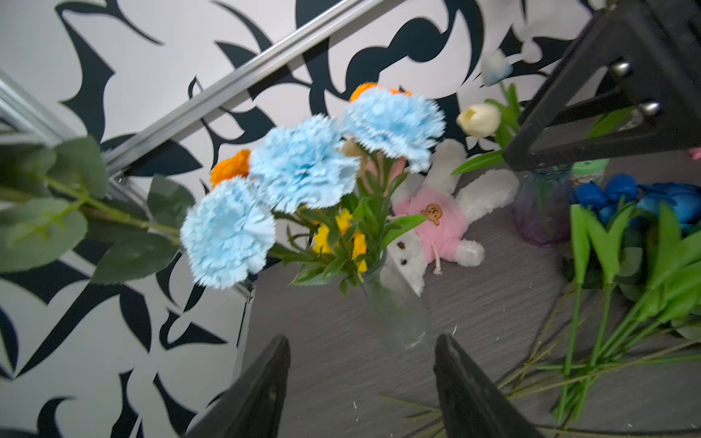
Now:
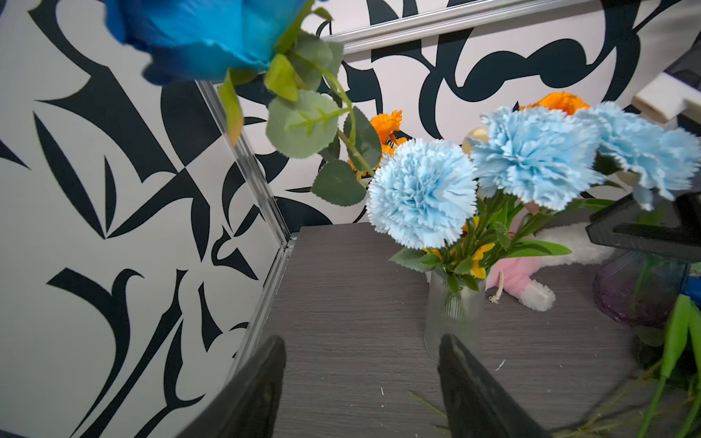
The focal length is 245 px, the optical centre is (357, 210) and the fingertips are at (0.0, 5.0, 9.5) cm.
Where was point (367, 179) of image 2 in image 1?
[180, 238]
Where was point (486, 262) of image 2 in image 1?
[367, 253]
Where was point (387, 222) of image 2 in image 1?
[199, 272]
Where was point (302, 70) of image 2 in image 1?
[25, 183]
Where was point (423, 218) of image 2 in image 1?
[217, 259]
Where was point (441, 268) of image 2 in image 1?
[342, 274]
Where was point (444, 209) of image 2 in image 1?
[230, 245]
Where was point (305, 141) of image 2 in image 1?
[48, 245]
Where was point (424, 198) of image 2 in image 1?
[211, 241]
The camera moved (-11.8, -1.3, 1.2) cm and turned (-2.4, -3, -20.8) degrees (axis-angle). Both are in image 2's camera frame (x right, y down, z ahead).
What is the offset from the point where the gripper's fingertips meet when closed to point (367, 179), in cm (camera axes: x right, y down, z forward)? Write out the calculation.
Same point in image 1: (180, 238)
Lens distortion: small
Without the rotation = (180, 238) rotated by (2.4, 3, 20.8) degrees = (202, 167)
Parallax in x = 202 - 367 = -165 px
Pixels from centre = 202 - 357 = -155 px
Depth = (focal length · move right - pixels from centre · move ahead) / parallax = (245 · (-11.8) - (-155) · 1.2) / (-165) = (-2891 - (-186)) / (-165) = -2705 / (-165) = 16.4 cm
Right of the camera = (x - centre x) · depth / focal length = (367 - 357) · 16.4 / 245 = 0.7 cm
Down from the camera = (y - centre y) · depth / focal length = (179 - 210) · 16.4 / 245 = -2.1 cm
Offset = (right, down, depth) - fingertips = (0.7, -2.1, 16.4) - (0.0, 5.0, 9.5) = (0.7, -7.1, 6.9) cm
Between the fingers? no
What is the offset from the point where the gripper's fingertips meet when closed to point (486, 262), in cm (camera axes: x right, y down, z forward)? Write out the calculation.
Same point in image 1: (367, 253)
Lens distortion: small
Without the rotation = (367, 253) rotated by (2.4, 3, 20.8) degrees = (365, 246)
Parallax in x = 365 - 486 = -121 px
Pixels from centre = 365 - 357 = 8 px
Depth = (focal length · move right - pixels from centre · move ahead) / parallax = (245 · (-11.8) - 8 · 1.2) / (-121) = (-2891 - 9.6) / (-121) = -2900.6 / (-121) = 24.0 cm
Right of the camera ≈ 12.6 cm
Down from the camera ≈ 4.7 cm
Offset = (right, down, depth) - fingertips = (12.6, 4.7, 24.0) - (0.0, 5.0, 9.5) = (12.6, -0.3, 14.5) cm
Between the fingers? no
